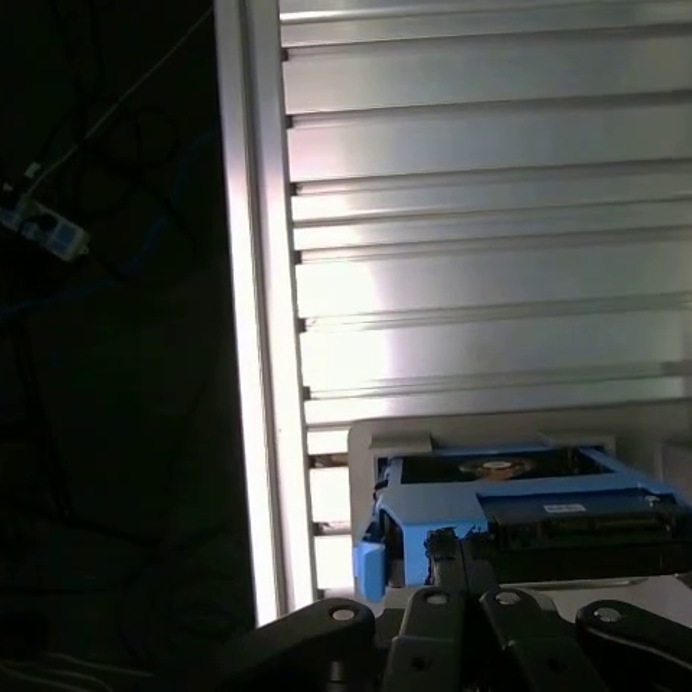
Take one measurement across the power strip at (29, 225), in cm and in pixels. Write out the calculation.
Physical size ~ 7.0 cm
Endpoints: (23, 236), (41, 205)
Size in the image = sqrt((41 - 23)**2 + (236 - 205)**2) = 36 px
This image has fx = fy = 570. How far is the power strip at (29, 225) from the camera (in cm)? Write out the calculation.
Distance from the camera = focal length * physical size / size in the image = 570 * 7.0 / 36 = 110.8 cm
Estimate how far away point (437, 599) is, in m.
0.114
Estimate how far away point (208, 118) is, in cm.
114.6
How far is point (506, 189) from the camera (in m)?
0.331
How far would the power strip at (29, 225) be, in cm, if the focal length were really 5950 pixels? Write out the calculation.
Distance from the camera = focal length * physical size / size in the image = 5950 * 7.0 / 36 = 1156.9 cm
